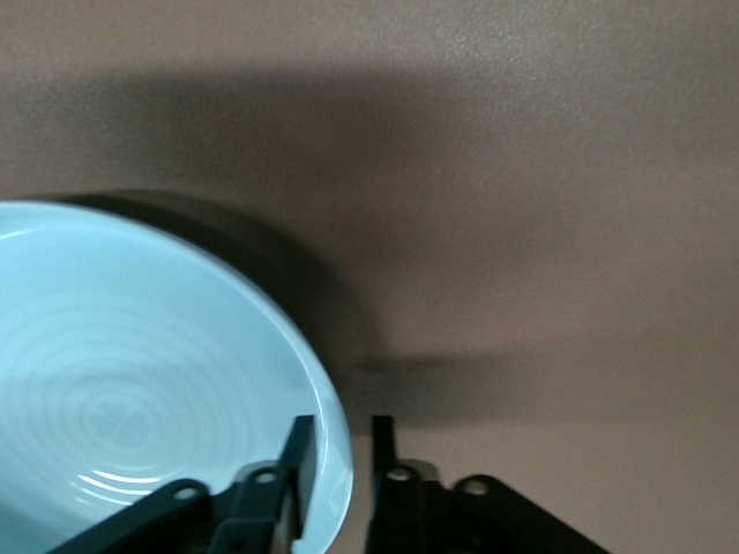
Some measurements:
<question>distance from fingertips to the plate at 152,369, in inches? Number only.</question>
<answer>2.9</answer>
